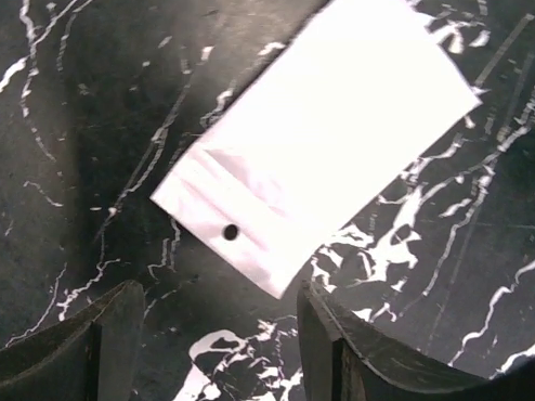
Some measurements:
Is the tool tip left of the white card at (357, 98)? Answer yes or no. yes
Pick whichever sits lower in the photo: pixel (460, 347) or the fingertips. In the photo, pixel (460, 347) appears lower than the fingertips.
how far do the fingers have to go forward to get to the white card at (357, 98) The white card at (357, 98) is 1.8 in ahead.
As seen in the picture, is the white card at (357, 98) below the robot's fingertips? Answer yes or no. No.
